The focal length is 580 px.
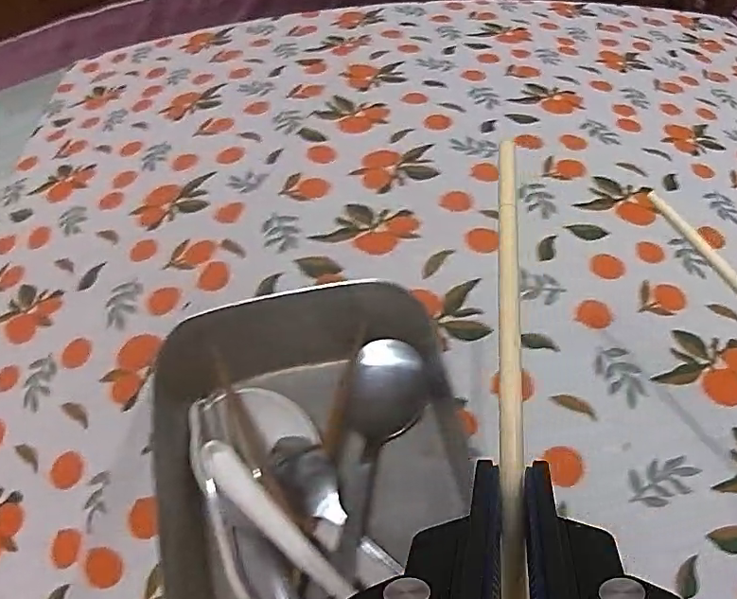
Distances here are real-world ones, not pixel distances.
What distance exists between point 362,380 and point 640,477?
0.139 metres

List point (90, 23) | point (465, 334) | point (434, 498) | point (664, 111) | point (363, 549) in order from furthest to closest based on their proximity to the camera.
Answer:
point (90, 23), point (664, 111), point (465, 334), point (434, 498), point (363, 549)

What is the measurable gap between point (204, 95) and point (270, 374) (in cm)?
32.7

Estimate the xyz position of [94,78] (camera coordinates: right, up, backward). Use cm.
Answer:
(-31.4, 23.9, -55.9)

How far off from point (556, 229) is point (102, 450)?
0.296 metres

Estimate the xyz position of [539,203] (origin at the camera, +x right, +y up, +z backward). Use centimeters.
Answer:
(11.1, 6.4, -36.9)

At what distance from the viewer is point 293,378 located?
28.4cm

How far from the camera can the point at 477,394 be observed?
0.281 meters

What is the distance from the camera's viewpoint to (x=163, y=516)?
19.9cm

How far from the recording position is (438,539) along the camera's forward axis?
0.095m

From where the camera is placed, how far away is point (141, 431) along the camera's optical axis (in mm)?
281

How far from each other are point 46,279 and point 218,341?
191mm

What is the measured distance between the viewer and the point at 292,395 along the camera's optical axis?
0.280 metres

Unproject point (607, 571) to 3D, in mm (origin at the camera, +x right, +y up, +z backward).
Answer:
(36, -43, -79)

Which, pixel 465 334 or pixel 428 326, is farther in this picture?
pixel 465 334

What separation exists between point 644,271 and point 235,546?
0.906 feet

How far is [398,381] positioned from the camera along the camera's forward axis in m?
0.270

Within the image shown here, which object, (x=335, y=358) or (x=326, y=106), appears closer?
(x=335, y=358)

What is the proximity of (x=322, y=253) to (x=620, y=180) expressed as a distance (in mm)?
216

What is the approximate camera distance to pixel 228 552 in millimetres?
228

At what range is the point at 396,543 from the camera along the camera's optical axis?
0.234m

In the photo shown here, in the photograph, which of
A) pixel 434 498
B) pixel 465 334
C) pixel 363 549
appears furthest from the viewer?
pixel 465 334

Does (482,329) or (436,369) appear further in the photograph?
(482,329)
